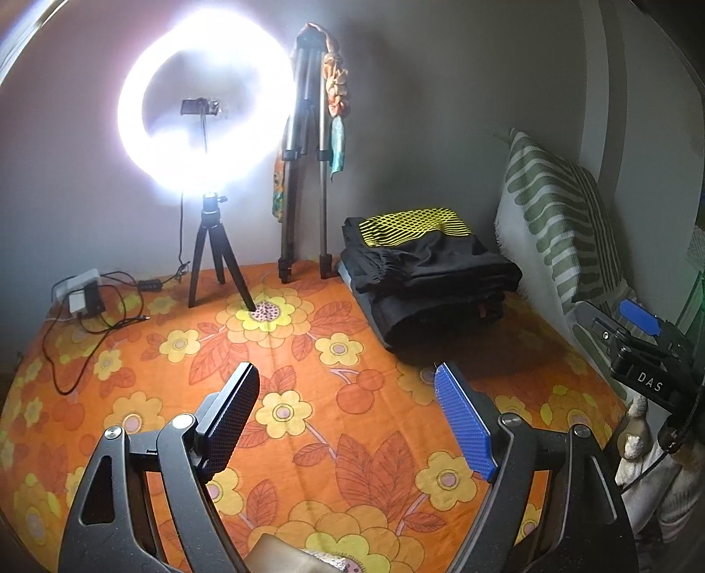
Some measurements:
### The spot at [514, 189] is further than the spot at [287, 62] by how much in centimetres? Digits only.
24.7

### What's the camera depth reading for the spot at [334, 352] in centimetres? Digits only.
36.0

### Okay, the spot at [252, 142] versus the spot at [150, 277]: which one's closer to the camera?
spot at [252, 142]

### The spot at [337, 287] closer than 30 cm to the lens?
No.

### Checking: how far is the spot at [536, 153] from my camera right now in centimetres? Digits only.
50.0

### Could you work out the distance between the spot at [252, 142] and the spot at [536, 153] in centimetres? Digits only.
65.7

